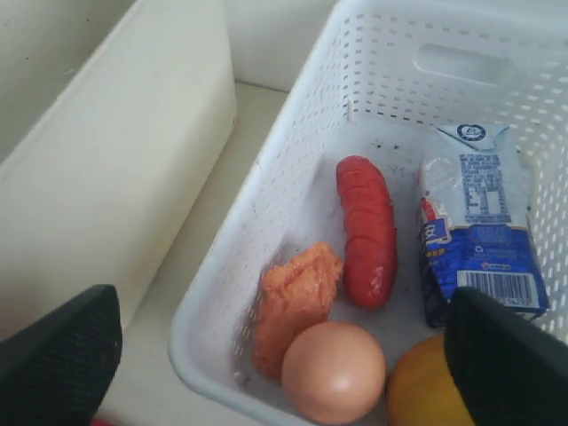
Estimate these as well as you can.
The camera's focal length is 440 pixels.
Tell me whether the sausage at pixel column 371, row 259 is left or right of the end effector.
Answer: right
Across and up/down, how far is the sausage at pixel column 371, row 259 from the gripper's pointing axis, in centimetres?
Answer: right 4.5, then down 3.5
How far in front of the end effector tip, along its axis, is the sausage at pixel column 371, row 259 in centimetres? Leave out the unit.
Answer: 9.7
